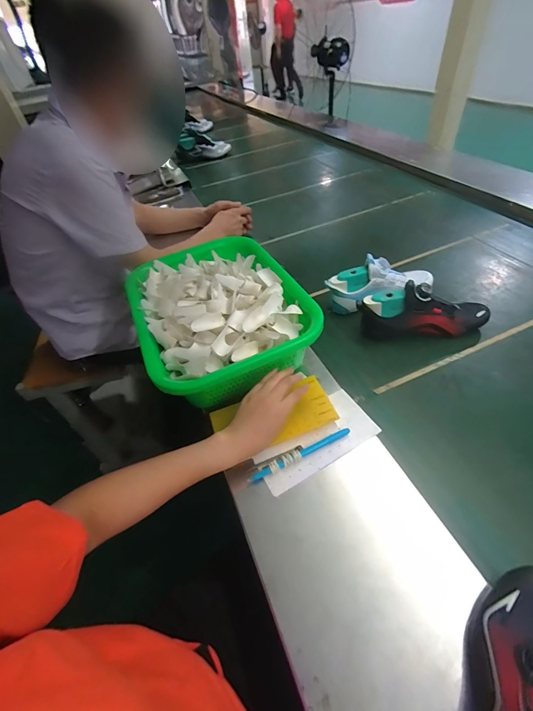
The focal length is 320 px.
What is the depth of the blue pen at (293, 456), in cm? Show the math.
Edge pixels: (249, 479), (349, 429)
Actual size across the line of sight ≈ 17.0 cm
Apparent size = √((349 − 249)² + (479 − 429)²) = 112 px
Depth = focal length × actual size / apparent size = 320 × 17.0 / 112 = 48.6 cm
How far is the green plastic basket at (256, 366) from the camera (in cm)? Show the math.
Edge pixels: (144, 365), (320, 306)
Actual size across the line of sight ≈ 36.5 cm
Apparent size = √((320 − 144)² + (365 − 306)²) = 186 px
Depth = focal length × actual size / apparent size = 320 × 36.5 / 186 = 62.8 cm
